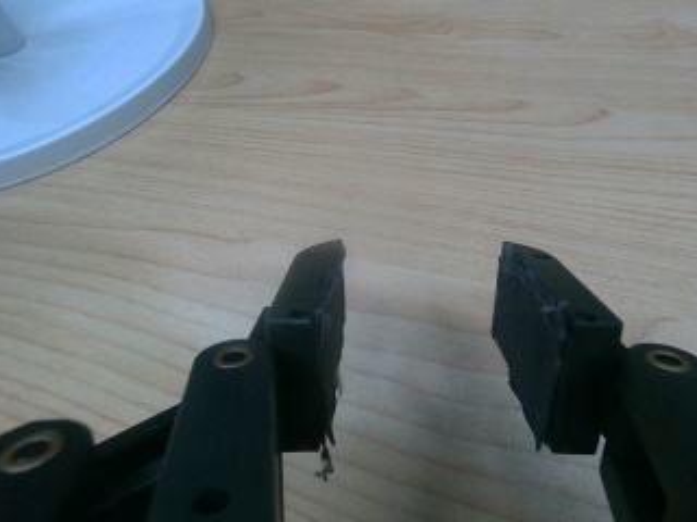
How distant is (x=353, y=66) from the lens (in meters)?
0.228

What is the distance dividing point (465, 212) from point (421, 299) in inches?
1.55

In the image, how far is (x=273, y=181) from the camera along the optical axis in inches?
7.35

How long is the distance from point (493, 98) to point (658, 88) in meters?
0.070

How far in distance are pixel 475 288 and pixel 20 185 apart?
19.0 cm

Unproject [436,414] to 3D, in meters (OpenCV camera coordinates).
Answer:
(0.024, 0.041, 0.125)

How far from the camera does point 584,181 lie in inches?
6.57

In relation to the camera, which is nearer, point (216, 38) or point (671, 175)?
point (671, 175)

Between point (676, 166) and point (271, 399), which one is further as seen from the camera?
point (676, 166)

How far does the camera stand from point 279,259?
163 millimetres

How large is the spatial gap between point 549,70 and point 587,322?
17.6cm

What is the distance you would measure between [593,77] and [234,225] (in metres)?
0.166

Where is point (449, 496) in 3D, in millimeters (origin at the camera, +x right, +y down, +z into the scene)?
(25, 57, 113)

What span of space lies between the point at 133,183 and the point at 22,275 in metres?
0.052

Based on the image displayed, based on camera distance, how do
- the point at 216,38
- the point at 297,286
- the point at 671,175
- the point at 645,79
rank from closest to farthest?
the point at 297,286, the point at 671,175, the point at 645,79, the point at 216,38

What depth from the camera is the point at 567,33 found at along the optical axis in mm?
224

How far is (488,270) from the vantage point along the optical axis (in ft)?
0.491

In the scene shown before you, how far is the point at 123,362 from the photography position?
0.483 feet

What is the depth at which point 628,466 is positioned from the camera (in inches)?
2.48

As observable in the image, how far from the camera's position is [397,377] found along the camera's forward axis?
5.24 inches

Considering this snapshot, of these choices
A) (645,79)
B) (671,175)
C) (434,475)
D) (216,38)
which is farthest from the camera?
(216,38)

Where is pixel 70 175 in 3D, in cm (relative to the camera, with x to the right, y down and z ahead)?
(-11.6, -3.6, 20.4)

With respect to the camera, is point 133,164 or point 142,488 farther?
point 133,164
